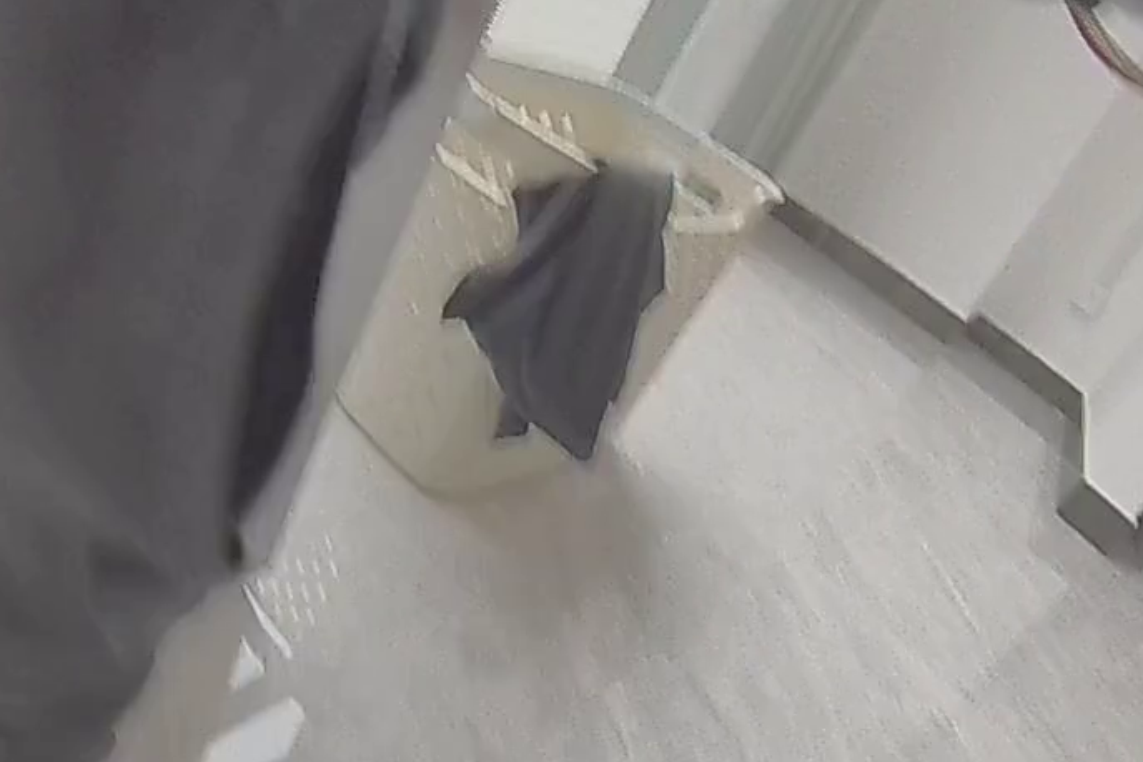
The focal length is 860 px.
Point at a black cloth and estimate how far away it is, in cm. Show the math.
Location: (556, 311)
Opposite edges: (484, 266), (638, 328)
Span in pixels = sqrt((638 - 484)^2 + (328 - 266)^2) = 166 px
Real span: about 12.7 cm
Depth = focal length * real span / span in pixels = 860 * 12.7 / 166 = 65.8 cm
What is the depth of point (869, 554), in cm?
109.2
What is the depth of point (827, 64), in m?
2.158
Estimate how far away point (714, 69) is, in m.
1.808
